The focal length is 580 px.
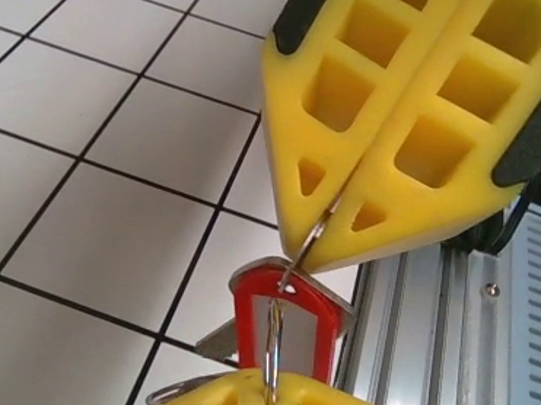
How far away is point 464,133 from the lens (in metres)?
0.096

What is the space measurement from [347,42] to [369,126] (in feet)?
0.057

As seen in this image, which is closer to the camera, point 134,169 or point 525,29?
point 525,29

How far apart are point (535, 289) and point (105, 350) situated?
10.97 inches

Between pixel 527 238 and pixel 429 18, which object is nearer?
pixel 429 18

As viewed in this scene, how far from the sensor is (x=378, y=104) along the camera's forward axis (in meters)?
0.098

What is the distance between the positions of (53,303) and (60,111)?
15.6 centimetres

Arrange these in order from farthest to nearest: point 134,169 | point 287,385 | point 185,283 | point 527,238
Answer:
point 527,238, point 134,169, point 185,283, point 287,385

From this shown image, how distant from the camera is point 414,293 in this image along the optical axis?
14.53 inches

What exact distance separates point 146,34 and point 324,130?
0.421 meters

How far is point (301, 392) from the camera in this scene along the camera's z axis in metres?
0.083

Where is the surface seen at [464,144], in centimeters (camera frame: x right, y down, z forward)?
(3.3, -1.0, 9.8)

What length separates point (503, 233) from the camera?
0.405 metres

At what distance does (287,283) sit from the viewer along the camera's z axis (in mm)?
102

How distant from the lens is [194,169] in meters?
0.398

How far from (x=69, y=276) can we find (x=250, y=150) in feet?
0.518

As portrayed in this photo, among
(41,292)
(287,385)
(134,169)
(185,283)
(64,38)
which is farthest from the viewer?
(64,38)

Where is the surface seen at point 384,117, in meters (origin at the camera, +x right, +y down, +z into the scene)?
(0.019, -0.014, 0.098)

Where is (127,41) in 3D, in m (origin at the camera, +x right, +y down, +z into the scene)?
(-0.119, -0.134, 0.473)

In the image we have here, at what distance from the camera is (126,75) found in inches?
17.56

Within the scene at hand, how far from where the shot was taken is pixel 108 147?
0.395 m

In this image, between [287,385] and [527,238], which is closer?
[287,385]

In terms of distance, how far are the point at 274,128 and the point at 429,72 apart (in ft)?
0.091
